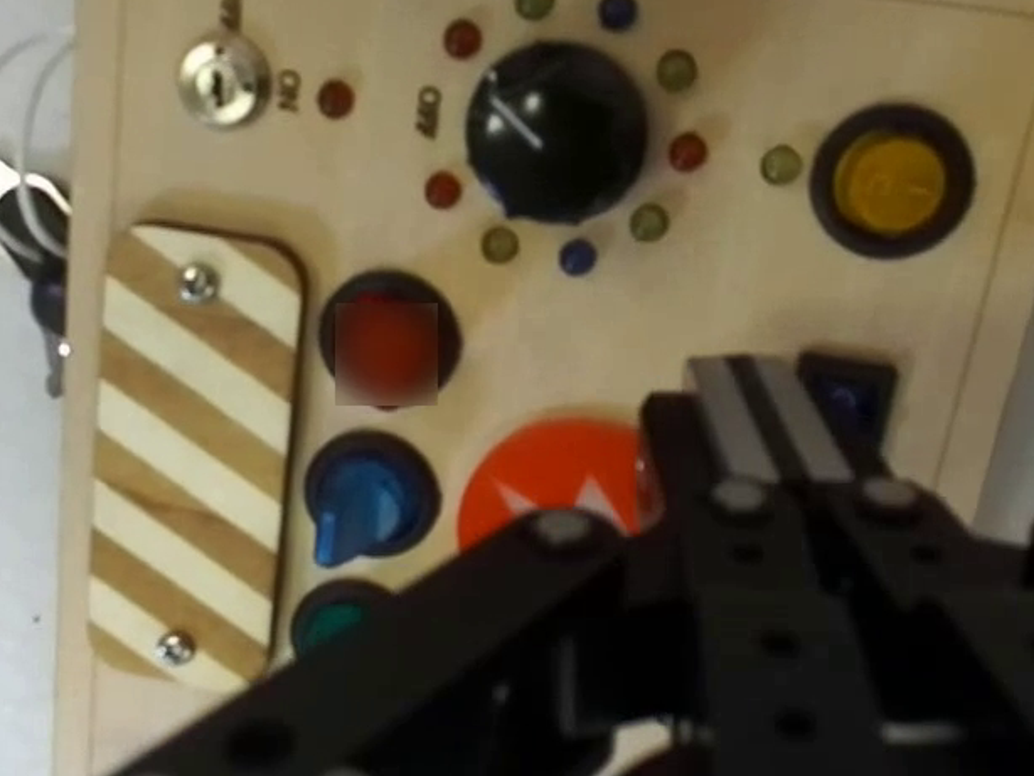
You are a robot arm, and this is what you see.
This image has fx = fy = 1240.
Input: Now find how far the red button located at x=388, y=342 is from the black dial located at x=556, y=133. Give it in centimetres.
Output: roughly 4.4 cm
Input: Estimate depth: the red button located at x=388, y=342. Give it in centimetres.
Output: roughly 19.4 cm
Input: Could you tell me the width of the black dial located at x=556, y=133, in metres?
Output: roughly 0.026 m
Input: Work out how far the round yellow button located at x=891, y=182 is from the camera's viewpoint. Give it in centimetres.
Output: roughly 17.8 cm
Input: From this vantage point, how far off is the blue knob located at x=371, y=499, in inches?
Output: roughly 7.9 in
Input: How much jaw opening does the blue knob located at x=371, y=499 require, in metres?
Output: roughly 0.022 m
